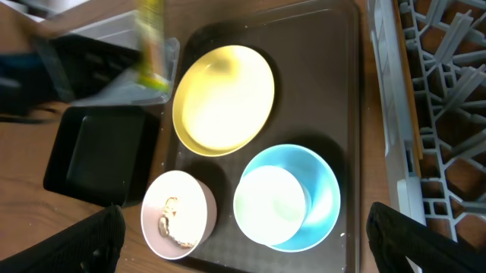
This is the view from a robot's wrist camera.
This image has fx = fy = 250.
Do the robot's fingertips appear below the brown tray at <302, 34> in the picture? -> Yes.
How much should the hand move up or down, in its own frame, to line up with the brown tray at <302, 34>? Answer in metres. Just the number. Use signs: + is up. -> 0.056
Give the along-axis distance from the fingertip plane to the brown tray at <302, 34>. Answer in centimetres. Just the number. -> 33.0
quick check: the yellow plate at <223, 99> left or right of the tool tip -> left
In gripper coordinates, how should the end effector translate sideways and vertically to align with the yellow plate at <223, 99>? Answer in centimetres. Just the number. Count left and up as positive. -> (3.0, -4.4)
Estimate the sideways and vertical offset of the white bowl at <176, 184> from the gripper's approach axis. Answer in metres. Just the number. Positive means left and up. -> (0.100, -0.155)
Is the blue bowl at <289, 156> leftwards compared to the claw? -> No.
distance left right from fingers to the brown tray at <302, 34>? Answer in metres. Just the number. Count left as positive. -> -0.091
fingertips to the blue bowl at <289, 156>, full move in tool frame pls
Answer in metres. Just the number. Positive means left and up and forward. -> (-0.061, -0.083, 0.201)
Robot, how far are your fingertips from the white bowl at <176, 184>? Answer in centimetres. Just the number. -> 30.2
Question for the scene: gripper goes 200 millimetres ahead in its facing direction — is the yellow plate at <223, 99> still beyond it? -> Yes.
